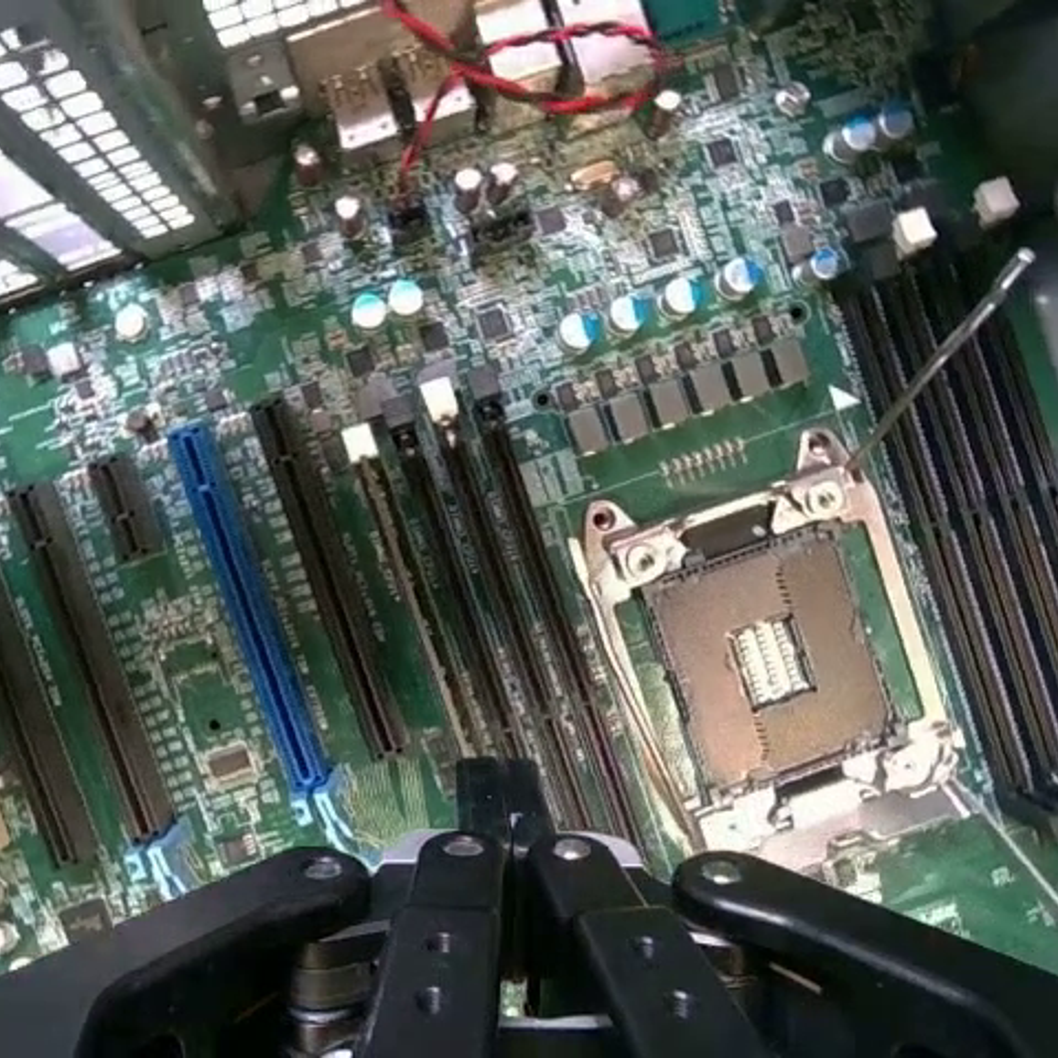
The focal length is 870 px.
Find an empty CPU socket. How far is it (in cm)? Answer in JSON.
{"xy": [776, 662], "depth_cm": 21.4}
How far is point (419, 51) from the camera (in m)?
0.193
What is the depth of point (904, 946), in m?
0.087
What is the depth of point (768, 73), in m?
0.211
